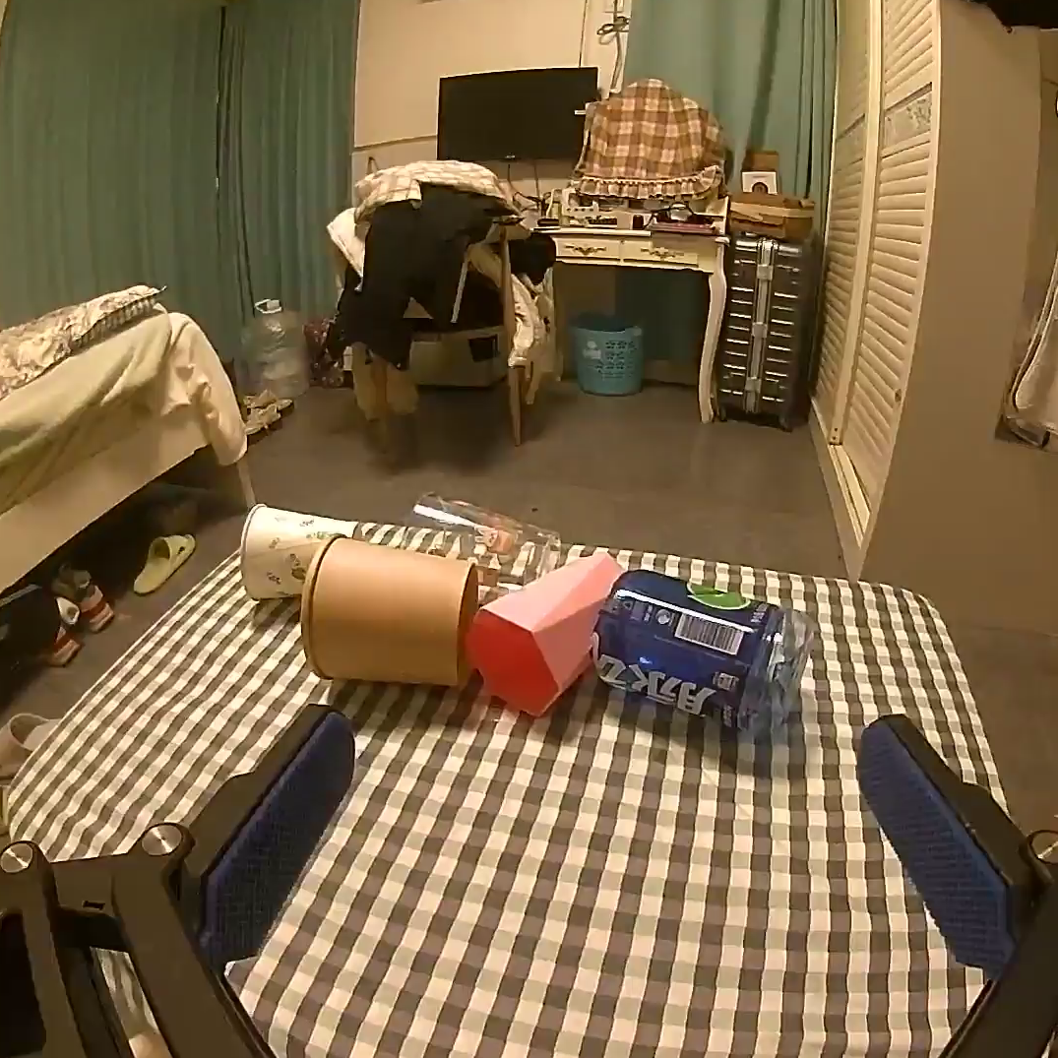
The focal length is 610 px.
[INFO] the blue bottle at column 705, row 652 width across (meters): 0.068
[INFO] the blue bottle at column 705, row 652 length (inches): 4.4
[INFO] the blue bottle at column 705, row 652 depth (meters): 0.299
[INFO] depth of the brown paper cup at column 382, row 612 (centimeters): 30.6
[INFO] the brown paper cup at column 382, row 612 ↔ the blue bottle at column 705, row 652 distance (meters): 0.170
